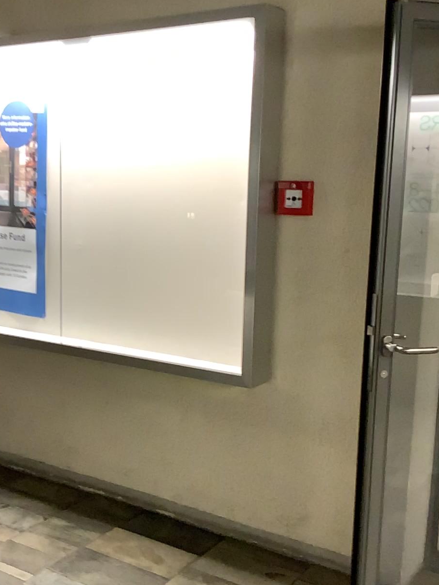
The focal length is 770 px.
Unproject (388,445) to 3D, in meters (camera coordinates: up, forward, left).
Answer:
(-0.57, 2.90, -0.63)

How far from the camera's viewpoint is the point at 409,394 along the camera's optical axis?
297 centimetres

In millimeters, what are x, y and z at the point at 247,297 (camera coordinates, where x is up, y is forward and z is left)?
(-19, 3172, -113)

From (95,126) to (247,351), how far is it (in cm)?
127

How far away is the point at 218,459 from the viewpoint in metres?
3.41

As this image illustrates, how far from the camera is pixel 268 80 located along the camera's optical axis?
304 cm

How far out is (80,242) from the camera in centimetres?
365

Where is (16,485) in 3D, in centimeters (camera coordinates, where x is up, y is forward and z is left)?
(-99, 390, 105)

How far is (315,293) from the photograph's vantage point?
3088mm

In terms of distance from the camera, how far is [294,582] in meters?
3.03

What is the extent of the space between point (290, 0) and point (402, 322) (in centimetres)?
131

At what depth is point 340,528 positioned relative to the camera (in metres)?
3.17

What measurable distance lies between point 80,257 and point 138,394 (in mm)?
714

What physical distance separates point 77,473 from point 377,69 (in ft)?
7.83

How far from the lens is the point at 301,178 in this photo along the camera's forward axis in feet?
10.1

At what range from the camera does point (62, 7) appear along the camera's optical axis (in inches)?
142
